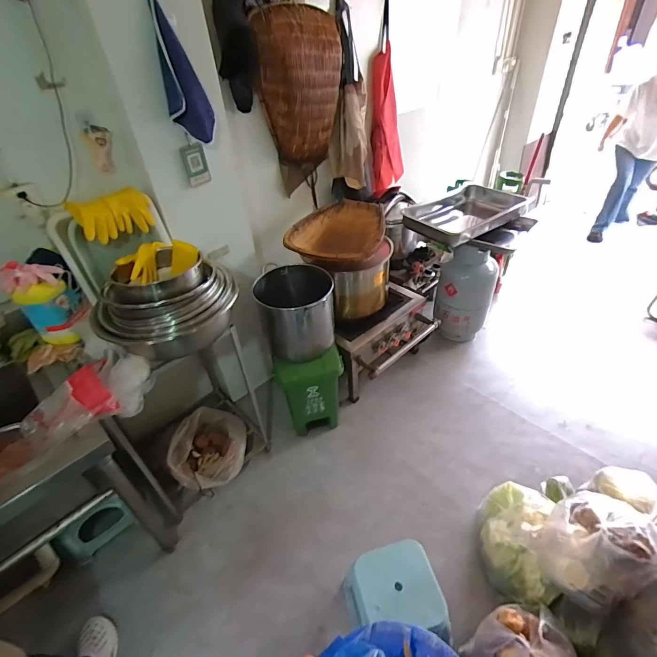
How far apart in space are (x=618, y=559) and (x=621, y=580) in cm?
8.5

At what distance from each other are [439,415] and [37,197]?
2023mm

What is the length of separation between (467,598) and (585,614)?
0.370 meters

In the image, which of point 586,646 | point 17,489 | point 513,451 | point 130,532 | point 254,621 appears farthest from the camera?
point 513,451

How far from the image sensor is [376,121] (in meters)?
2.105

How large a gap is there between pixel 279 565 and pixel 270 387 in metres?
0.883

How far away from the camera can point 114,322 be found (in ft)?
3.585

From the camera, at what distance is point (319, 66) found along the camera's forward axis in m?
1.584

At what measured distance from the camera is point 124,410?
1.121 meters

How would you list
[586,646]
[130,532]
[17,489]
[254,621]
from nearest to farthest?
[17,489], [586,646], [254,621], [130,532]

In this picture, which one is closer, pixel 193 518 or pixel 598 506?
pixel 598 506

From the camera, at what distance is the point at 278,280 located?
1684 millimetres

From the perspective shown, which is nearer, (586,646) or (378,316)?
(586,646)

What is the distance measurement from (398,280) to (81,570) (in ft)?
6.832

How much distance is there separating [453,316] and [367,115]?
4.046 ft

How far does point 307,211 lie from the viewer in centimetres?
209.8

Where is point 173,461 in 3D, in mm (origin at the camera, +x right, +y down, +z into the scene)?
(-669, 576, 1605)

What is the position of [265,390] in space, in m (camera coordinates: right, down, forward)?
(-0.351, 0.348, 2.080)

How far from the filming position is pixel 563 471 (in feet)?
5.465

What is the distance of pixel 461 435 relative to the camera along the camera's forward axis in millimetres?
1891

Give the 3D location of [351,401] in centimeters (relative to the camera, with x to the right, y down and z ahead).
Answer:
(12.9, 40.5, 206.1)

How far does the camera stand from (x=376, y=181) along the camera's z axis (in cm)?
228.6

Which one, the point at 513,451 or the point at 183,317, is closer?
the point at 183,317
